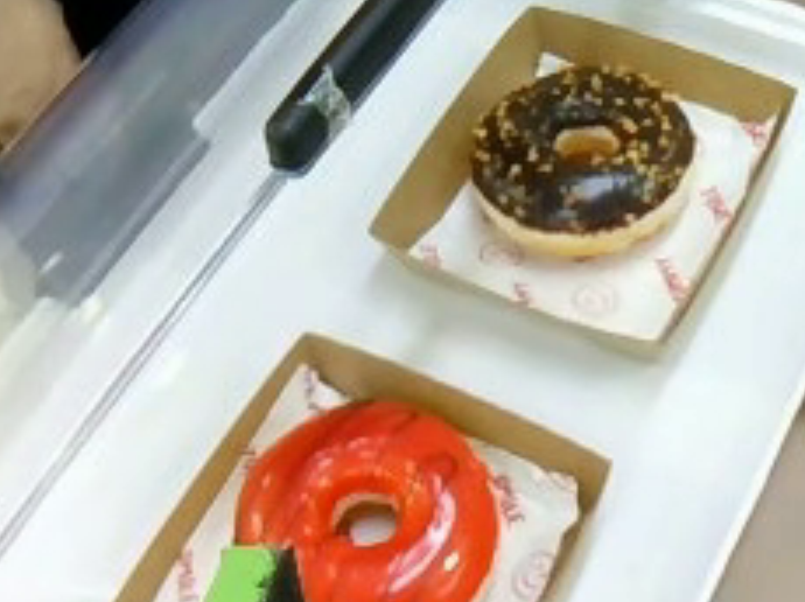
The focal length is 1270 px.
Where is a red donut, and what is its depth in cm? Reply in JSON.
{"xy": [383, 596], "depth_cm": 39.4}
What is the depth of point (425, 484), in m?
0.417
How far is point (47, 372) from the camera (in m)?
0.280
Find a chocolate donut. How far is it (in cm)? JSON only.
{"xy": [582, 159], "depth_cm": 51.5}
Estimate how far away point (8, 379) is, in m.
0.279
